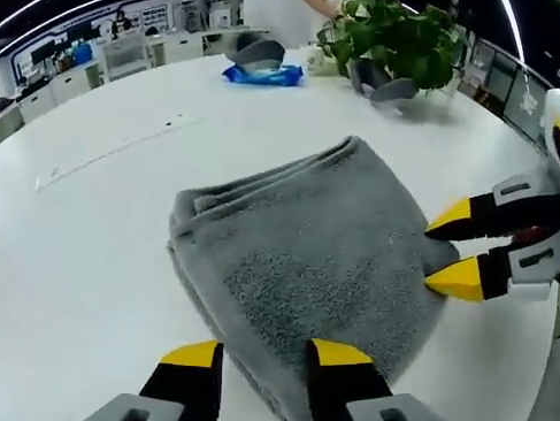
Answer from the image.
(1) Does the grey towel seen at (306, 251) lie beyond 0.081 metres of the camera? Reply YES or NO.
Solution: YES
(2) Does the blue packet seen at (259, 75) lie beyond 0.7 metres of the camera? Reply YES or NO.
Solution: NO
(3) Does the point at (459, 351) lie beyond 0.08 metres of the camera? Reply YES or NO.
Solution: YES
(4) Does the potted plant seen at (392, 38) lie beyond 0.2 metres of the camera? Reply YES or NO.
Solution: YES
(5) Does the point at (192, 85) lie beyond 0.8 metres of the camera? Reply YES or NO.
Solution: NO
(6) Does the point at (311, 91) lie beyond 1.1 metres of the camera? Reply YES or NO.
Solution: NO
